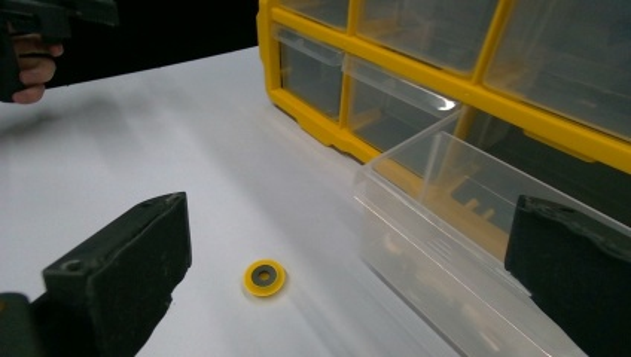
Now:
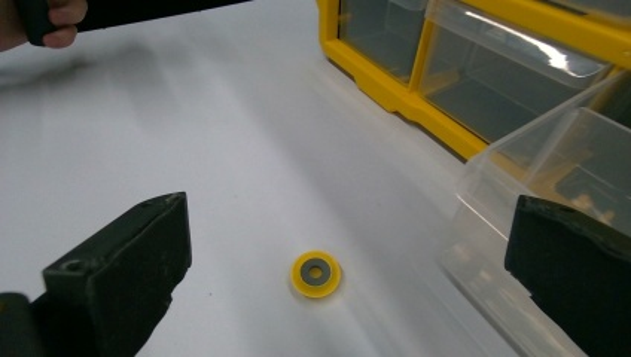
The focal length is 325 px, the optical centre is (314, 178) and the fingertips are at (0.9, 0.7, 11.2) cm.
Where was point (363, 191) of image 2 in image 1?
[304, 210]
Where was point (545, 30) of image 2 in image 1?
[420, 80]
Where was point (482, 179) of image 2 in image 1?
[373, 185]
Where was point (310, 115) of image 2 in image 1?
[259, 151]
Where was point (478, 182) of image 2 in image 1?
[371, 187]
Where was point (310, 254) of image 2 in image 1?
[260, 262]
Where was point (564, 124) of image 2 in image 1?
[435, 143]
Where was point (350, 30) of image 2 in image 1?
[291, 81]
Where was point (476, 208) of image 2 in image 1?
[375, 210]
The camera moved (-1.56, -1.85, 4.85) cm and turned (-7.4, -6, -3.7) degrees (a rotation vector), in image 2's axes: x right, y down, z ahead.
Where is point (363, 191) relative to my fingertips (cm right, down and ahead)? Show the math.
In image 1: (304, 210)
Lens distortion: small
With the camera's turn undone = (304, 210) rotated by (7.4, 6, 3.7) degrees = (337, 168)
Disparity in x = 337 - 363 = -26 px
Pixels from centre = 337 - 314 = 23 px
Depth = (focal length * move right - pixels from centre * move ahead) / disparity = (325 * (-1.56) - 23 * 4.85) / (-26) = (-507 - 111.55) / (-26) = -618.55 / (-26) = 23.8 cm
Right of the camera = (x - centre x) * depth / focal length = (363 - 314) * 23.8 / 325 = 3.6 cm
Down from the camera = (y - centre y) * depth / focal length = (191 - 178) * 23.8 / 325 = 1.0 cm
From the fingertips = (right, down, depth) - fingertips = (3.6, 1.0, 23.8) - (0.9, 0.7, 11.2) = (2.7, 0.3, 12.6) cm
Would closing now pinch that exact spot? no
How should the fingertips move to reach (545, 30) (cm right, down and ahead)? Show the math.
In image 1: (420, 80)
Lens distortion: small
With the camera's turn undone = (420, 80) rotated by (7.4, 6, 3.7) degrees = (474, 36)
Disparity in x = 474 - 545 = -71 px
Pixels from centre = 474 - 314 = 160 px
Depth = (focal length * move right - pixels from centre * move ahead) / disparity = (325 * (-1.56) - 160 * 4.85) / (-71) = (-507 - 776) / (-71) = -1283 / (-71) = 18.1 cm
Right of the camera = (x - centre x) * depth / focal length = (545 - 314) * 18.1 / 325 = 12.9 cm
Down from the camera = (y - centre y) * depth / focal length = (30 - 178) * 18.1 / 325 = -8.2 cm
From the fingertips = (right, down, depth) - fingertips = (12.9, -8.2, 18.1) - (0.9, 0.7, 11.2) = (12.0, -8.9, 6.9) cm
Would closing now pinch that exact spot? no
